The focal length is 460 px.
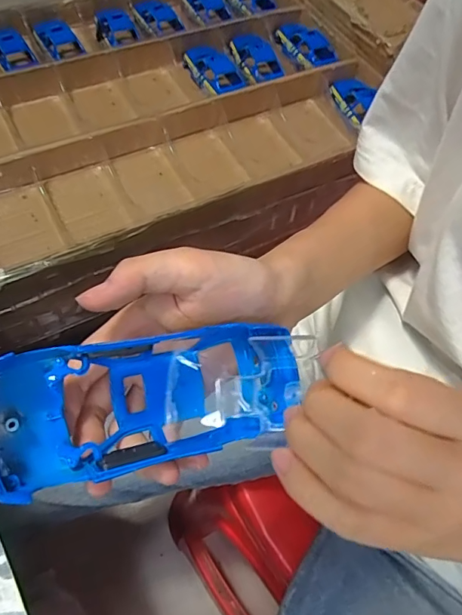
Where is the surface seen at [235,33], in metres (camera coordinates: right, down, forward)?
(0.007, -0.424, 0.718)

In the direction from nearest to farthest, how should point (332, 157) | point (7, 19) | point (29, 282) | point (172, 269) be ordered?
point (172, 269), point (29, 282), point (332, 157), point (7, 19)

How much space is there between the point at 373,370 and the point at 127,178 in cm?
48.9

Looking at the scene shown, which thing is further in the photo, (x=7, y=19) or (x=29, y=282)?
(x=7, y=19)

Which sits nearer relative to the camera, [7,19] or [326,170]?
[326,170]

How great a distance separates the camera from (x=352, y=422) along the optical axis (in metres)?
0.15

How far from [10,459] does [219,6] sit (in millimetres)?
801

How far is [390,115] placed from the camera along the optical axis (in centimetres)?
32.6

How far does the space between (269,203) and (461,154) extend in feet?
0.99

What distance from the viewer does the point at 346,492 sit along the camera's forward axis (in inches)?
5.93

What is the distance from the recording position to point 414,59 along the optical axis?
29.3 cm

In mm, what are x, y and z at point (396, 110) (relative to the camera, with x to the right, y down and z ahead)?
(113, -135, 321)

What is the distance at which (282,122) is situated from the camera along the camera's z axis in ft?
2.08

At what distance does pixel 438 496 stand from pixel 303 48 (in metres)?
0.73

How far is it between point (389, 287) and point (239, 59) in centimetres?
50.3

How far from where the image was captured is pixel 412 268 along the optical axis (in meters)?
0.39

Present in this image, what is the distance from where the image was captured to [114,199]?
0.55 metres

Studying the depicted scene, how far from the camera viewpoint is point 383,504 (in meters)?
0.15

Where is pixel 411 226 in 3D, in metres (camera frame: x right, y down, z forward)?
(0.135, -0.061, 0.352)

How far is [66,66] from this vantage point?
60.9 cm

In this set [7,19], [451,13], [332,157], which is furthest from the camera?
[7,19]

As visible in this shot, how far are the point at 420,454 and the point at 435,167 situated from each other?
21.0 cm

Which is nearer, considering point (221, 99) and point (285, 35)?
point (221, 99)
